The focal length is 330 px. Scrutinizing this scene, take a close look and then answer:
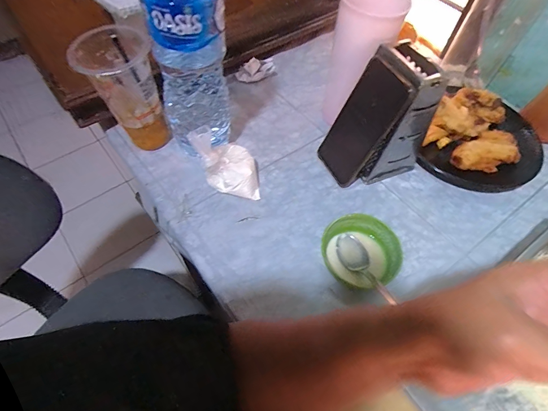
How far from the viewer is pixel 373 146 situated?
0.432m

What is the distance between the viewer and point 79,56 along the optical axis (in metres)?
0.402

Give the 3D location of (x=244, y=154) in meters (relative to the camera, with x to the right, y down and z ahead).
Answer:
(-0.043, -0.073, 0.471)

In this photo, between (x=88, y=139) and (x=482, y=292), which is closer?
(x=482, y=292)

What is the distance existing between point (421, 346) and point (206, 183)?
0.358 metres

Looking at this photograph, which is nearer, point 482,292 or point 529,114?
point 482,292

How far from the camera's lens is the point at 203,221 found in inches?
17.63

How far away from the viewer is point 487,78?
0.606 m

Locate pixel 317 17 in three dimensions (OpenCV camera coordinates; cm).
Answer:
(8.7, -37.5, 65.0)

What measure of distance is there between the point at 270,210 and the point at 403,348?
289mm

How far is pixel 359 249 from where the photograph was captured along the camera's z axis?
1.350 feet

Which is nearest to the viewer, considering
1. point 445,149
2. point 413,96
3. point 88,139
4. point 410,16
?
point 413,96

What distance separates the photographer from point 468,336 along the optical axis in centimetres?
16.5

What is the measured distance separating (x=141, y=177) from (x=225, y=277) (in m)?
0.214

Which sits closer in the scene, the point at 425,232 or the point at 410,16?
the point at 425,232

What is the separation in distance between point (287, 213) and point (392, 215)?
0.150m

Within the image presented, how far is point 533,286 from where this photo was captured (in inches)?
6.76

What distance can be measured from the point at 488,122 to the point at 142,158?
56.2 centimetres

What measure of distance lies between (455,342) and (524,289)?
0.047 m

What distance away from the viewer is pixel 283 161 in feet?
1.663

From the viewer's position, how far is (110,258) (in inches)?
50.63

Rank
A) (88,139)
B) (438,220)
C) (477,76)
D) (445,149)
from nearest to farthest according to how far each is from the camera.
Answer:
(438,220)
(445,149)
(477,76)
(88,139)

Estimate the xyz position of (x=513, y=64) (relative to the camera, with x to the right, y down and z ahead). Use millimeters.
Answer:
(424, -249, 575)
